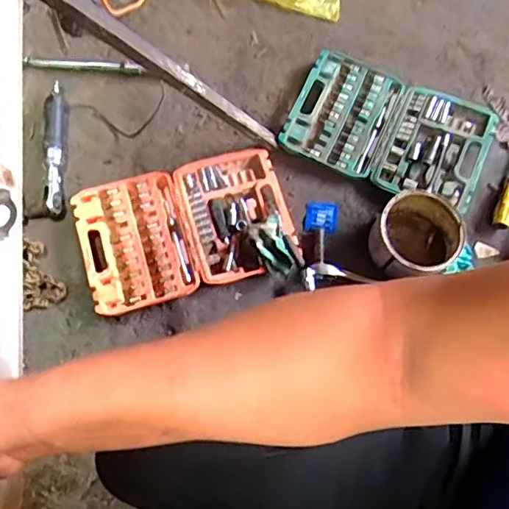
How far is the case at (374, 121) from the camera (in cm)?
110.3
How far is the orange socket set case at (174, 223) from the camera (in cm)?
102.3
